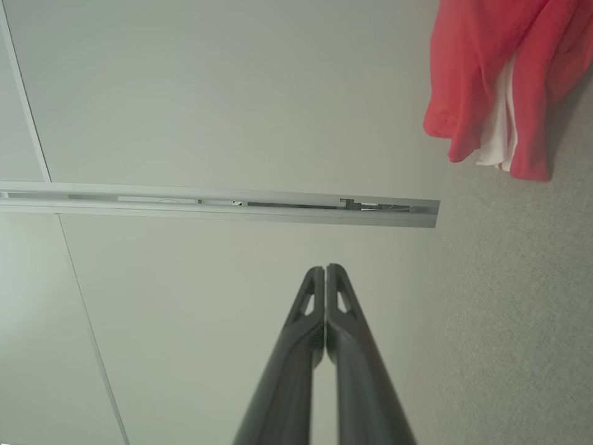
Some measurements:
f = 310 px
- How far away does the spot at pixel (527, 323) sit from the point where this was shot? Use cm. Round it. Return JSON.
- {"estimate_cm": 18}
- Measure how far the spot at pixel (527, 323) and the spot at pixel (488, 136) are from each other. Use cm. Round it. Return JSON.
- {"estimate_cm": 15}
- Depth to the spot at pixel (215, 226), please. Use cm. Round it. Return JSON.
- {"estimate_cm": 80}
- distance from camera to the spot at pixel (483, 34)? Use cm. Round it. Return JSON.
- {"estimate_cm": 22}
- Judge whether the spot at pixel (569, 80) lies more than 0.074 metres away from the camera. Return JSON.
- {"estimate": true}
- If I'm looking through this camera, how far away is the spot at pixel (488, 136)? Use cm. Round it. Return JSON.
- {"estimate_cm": 24}
